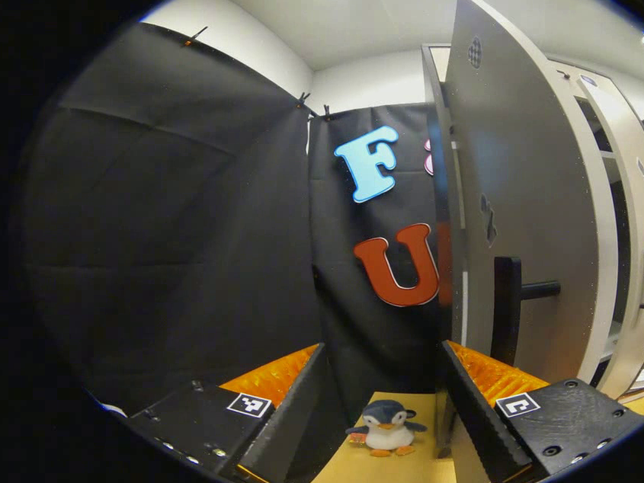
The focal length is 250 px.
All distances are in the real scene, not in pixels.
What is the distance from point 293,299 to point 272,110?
776 millimetres

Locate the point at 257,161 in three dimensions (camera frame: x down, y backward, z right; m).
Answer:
(-0.290, -0.755, -0.224)

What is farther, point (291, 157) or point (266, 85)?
point (291, 157)

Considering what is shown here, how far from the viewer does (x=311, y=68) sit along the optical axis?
1.497 meters

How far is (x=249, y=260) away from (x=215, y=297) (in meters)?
0.168

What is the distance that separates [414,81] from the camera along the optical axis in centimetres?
119.9

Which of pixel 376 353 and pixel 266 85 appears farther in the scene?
pixel 376 353

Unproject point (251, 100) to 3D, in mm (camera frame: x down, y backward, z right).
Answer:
(-520, -677, -276)

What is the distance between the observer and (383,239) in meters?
0.924

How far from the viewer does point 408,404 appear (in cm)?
73.3

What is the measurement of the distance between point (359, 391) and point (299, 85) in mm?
2135

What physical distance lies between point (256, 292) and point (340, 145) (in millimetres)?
757

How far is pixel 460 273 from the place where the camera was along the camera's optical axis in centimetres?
28.7

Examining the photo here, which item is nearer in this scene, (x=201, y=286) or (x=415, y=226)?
(x=201, y=286)

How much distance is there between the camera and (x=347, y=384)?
989 millimetres

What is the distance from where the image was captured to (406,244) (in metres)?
0.881

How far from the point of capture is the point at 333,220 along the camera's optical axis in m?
0.989

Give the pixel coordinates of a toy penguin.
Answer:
[386,427]
